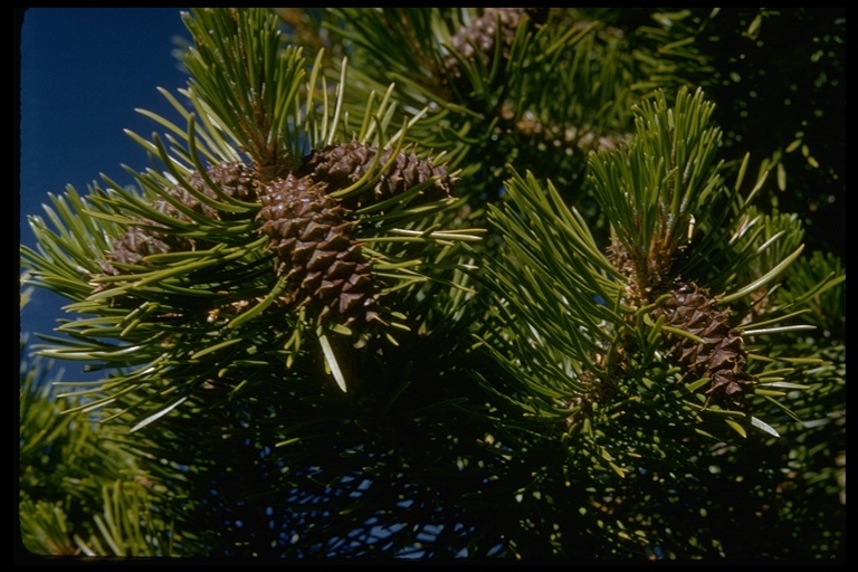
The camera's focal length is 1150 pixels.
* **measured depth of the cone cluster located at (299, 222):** 322 millimetres
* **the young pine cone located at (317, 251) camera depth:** 319 millimetres
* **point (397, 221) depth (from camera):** 347 millimetres
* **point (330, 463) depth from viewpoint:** 399 millimetres
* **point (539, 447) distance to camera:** 380 millimetres
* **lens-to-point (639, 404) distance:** 355 millimetres
